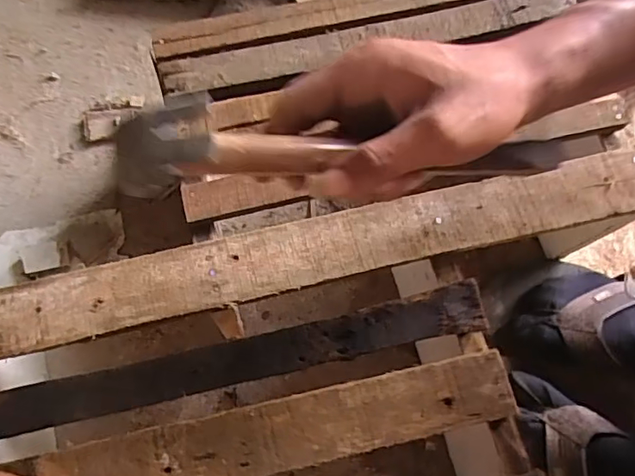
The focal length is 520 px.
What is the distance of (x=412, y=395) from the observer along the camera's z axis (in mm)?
356

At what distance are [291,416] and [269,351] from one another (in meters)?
0.04

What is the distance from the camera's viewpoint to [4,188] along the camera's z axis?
0.56 meters

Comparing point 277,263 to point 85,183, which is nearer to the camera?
point 277,263

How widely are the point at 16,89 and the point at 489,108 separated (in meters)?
0.56

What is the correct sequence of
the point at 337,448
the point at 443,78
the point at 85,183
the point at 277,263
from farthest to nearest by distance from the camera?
the point at 85,183
the point at 277,263
the point at 337,448
the point at 443,78

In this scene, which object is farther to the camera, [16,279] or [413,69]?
[16,279]

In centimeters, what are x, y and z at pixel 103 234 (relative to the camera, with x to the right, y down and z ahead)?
(-22.6, -0.4, 54.4)

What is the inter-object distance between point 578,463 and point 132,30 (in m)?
0.65

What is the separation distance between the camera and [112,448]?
0.33 meters

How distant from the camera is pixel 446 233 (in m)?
0.40

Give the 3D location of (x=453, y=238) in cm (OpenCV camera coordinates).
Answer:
(10.2, 0.0, 40.1)

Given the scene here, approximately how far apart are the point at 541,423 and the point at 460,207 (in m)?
0.22

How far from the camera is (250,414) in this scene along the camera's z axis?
345 millimetres

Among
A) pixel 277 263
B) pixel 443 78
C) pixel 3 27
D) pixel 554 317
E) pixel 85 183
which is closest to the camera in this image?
pixel 443 78

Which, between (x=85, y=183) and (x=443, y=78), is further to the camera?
(x=85, y=183)

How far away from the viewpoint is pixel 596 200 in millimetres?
416

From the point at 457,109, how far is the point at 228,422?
0.786 ft

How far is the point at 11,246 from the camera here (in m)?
0.53

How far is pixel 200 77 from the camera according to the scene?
0.43 m

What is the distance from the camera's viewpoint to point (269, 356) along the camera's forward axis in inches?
13.78

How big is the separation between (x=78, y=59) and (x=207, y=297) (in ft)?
1.33

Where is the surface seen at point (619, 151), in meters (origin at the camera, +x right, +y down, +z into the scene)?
(0.239, -0.068, 0.434)
